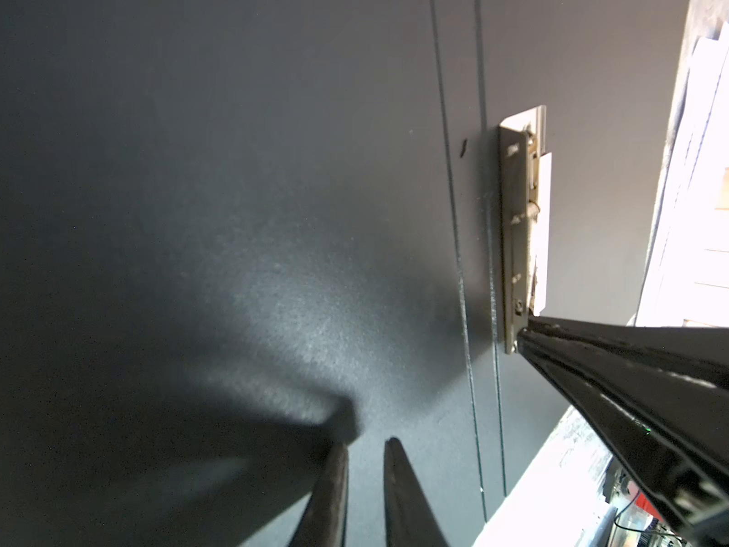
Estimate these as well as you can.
pixel [351, 307]-pixel [633, 105] closer to camera - Pixel [351, 307]
farther from camera (pixel [538, 214] vs pixel [325, 409]) - Pixel [538, 214]
est. distance pixel [325, 409] to pixel [351, 307] - 2.9 centimetres
closer: pixel [647, 411] or pixel [377, 524] - Pixel [647, 411]
pixel [647, 411] distance from pixel [595, 355] - 2.3 centimetres
pixel [595, 355] camera depth - 11.0 centimetres
distance between pixel [377, 524] and pixel [633, 105] - 24.5 centimetres
